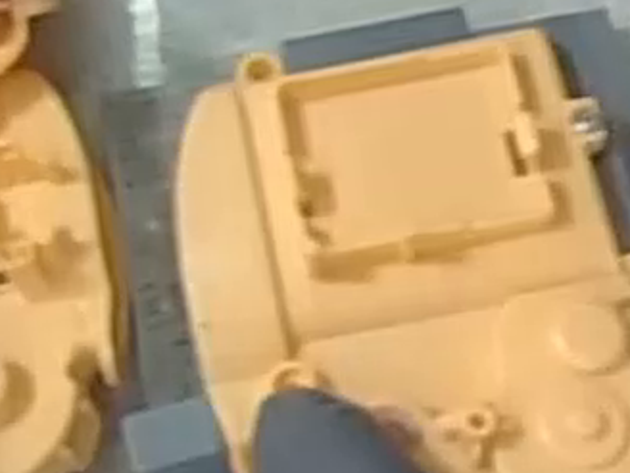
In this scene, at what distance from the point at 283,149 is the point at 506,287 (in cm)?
4.3

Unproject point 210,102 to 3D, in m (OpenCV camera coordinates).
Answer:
(-0.018, -0.023, 0.242)

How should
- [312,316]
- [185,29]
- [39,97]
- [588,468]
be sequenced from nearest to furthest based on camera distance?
[588,468] < [312,316] < [39,97] < [185,29]

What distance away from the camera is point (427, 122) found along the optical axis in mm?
238

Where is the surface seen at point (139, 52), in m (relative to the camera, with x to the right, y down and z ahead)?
(-0.039, -0.041, 0.314)

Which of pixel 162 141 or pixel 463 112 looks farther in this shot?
pixel 162 141

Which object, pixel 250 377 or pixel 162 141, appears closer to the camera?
pixel 250 377

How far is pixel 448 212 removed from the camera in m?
0.23

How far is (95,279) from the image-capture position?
255 mm

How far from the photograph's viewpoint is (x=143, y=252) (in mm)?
284

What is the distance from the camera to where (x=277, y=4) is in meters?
0.32

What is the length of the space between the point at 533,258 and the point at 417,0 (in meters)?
0.11

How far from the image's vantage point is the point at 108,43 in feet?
1.03

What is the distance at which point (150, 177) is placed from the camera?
0.29 m

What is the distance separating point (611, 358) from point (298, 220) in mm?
55

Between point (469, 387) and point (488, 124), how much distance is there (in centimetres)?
4.5

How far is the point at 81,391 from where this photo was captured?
9.82 inches

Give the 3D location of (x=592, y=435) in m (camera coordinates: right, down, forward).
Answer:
(0.040, 0.029, 0.205)

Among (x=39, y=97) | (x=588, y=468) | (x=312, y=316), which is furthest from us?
(x=39, y=97)

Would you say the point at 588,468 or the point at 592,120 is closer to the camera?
the point at 588,468

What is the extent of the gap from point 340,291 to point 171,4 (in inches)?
4.59

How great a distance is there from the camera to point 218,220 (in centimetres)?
23.4
